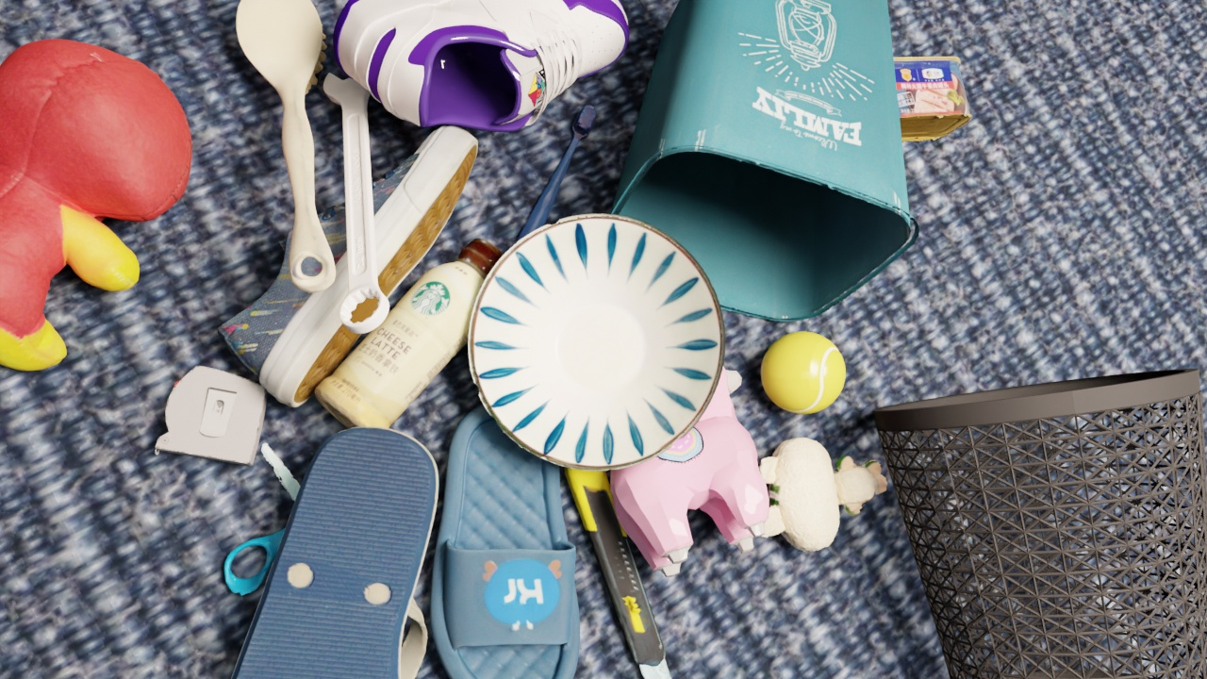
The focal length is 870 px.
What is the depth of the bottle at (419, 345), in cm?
61.5
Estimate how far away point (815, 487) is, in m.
0.65
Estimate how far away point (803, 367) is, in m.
0.65
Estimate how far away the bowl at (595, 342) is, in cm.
62.5
